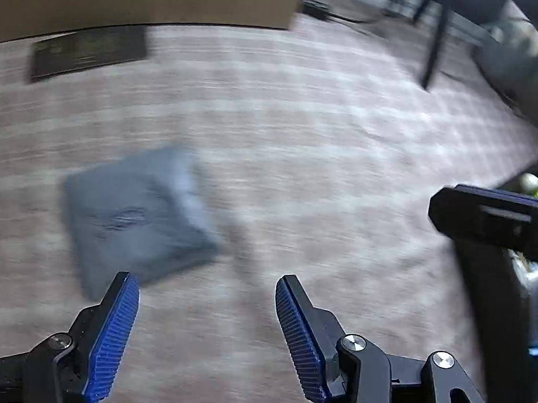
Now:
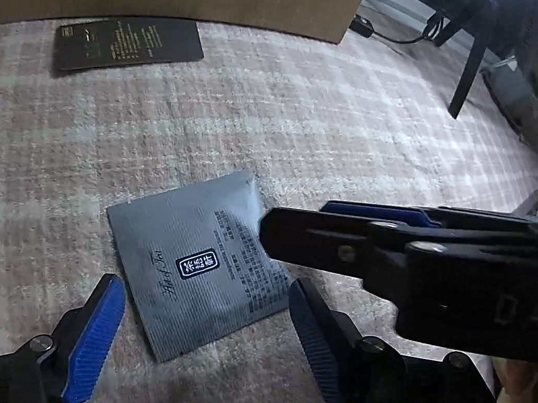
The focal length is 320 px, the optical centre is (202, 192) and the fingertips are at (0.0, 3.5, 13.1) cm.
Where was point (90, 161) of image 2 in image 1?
[52, 145]
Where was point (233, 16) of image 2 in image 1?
[181, 17]
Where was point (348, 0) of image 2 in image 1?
out of view
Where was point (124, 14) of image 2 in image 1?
[87, 27]
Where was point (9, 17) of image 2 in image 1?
out of view
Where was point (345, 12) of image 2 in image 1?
out of view
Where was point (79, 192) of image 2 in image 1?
[42, 168]
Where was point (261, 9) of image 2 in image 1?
[204, 7]
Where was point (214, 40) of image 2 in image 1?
[164, 39]
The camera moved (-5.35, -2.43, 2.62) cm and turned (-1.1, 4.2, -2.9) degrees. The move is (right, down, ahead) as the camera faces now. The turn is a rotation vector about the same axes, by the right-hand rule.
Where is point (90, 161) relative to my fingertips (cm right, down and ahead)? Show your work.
In image 1: (52, 145)
Lens distortion: too large to triangulate
Depth by eye ≈ 16.2 cm
Right of the camera ≈ -5.9 cm
Down from the camera ≈ -1.6 cm
From the fingertips = (right, down, depth) - fingertips = (-5.9, -1.6, 16.2) - (0.0, 3.5, 13.1) = (-5.9, -5.1, 3.1) cm
Between the fingers? no
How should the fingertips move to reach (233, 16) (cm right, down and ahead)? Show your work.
In image 1: (181, 17)
Lens distortion: too large to triangulate
Depth by eye ≈ 22.2 cm
Right of the camera ≈ 2.5 cm
Down from the camera ≈ -13.7 cm
From the fingertips = (right, down, depth) - fingertips = (2.5, -13.7, 22.2) - (0.0, 3.5, 13.1) = (2.5, -17.2, 9.1) cm
Between the fingers? no
